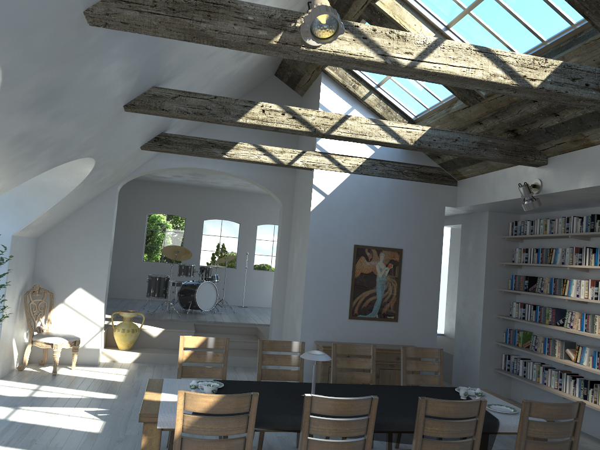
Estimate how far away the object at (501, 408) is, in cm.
415.2
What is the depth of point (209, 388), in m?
3.83
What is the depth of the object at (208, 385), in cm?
413.8
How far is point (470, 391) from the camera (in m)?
4.64
